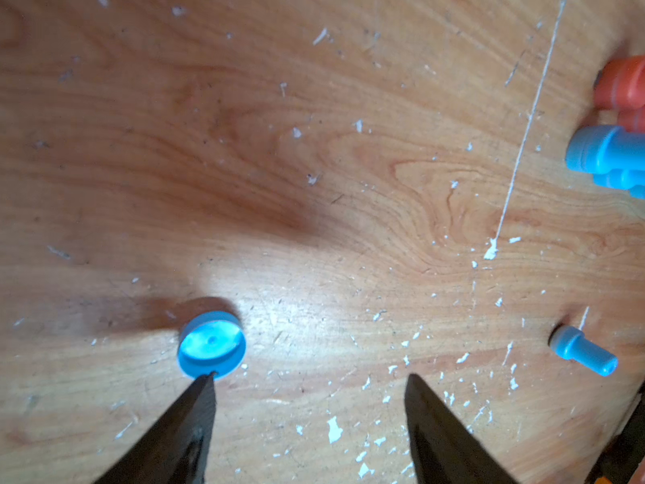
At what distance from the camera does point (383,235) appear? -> 13.5 centimetres
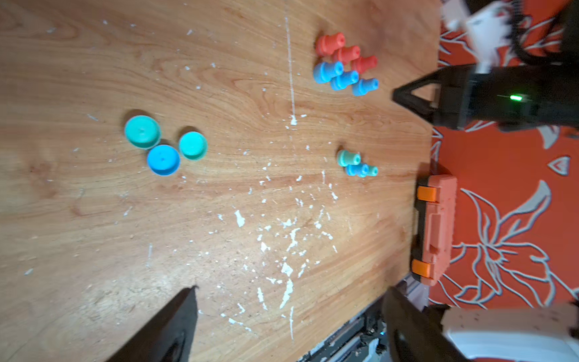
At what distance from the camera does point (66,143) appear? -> 16.5 centimetres
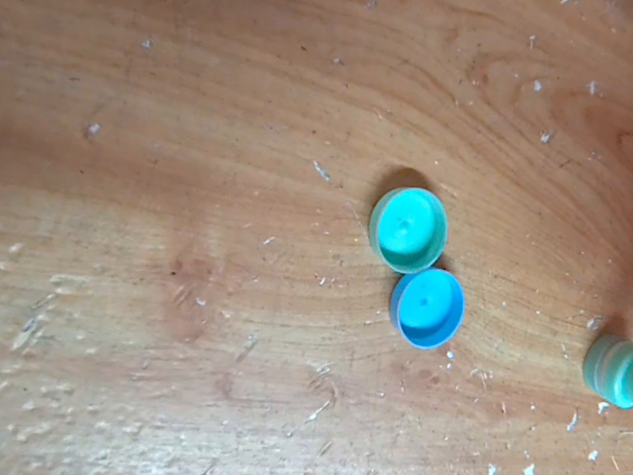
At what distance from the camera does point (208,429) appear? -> 18.2 centimetres
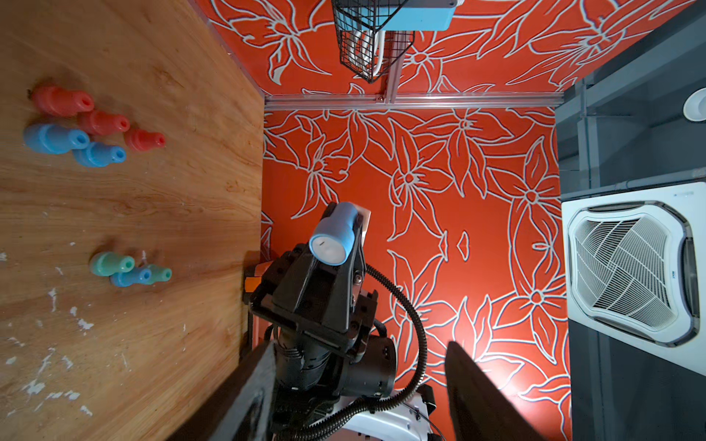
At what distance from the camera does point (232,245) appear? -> 56.6 centimetres
